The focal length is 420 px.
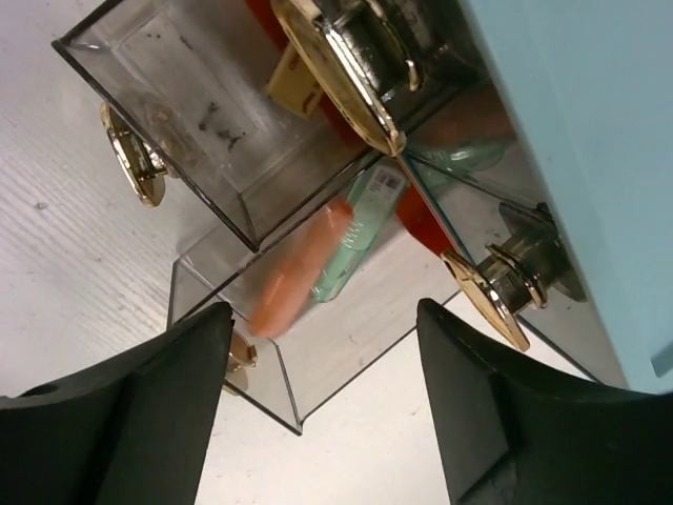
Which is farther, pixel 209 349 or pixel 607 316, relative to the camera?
pixel 209 349

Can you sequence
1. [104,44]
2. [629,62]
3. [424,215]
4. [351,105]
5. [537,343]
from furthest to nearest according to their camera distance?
[537,343] → [424,215] → [104,44] → [351,105] → [629,62]

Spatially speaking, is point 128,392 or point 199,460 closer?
point 128,392

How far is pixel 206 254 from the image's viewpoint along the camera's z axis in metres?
0.208

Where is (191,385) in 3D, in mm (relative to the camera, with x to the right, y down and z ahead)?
(-38, 34, 108)

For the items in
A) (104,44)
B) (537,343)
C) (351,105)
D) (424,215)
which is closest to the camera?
(351,105)

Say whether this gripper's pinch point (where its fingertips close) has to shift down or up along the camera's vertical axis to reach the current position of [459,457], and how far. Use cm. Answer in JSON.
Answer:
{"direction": "down", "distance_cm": 2.9}

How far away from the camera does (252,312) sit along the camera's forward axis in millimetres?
231

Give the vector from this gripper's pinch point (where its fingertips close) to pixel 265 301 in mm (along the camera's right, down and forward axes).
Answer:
(-35, 6, 77)

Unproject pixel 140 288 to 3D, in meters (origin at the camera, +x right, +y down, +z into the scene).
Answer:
(-0.099, 0.017, 0.206)

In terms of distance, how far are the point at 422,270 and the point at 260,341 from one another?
0.107m

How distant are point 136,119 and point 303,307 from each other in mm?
148

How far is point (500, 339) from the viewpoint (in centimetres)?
30.7

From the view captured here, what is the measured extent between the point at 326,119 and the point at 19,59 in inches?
4.84

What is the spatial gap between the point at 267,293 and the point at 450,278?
4.73 inches

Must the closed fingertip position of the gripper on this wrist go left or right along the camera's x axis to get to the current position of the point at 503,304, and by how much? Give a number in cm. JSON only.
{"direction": "right", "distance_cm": 5.1}

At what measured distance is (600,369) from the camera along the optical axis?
12.0cm

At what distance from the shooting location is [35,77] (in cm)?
15.8

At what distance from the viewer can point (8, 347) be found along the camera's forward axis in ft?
0.647

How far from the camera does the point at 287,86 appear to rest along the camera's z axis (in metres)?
0.170

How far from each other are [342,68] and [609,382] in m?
0.116

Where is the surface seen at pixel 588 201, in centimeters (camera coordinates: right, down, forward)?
(4.6, -1.0, 7.6)

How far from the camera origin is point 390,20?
76mm

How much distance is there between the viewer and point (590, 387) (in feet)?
0.229

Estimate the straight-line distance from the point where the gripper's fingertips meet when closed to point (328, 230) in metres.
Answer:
0.072

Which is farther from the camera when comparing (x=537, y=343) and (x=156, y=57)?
(x=537, y=343)

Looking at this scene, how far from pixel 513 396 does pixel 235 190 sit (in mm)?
154
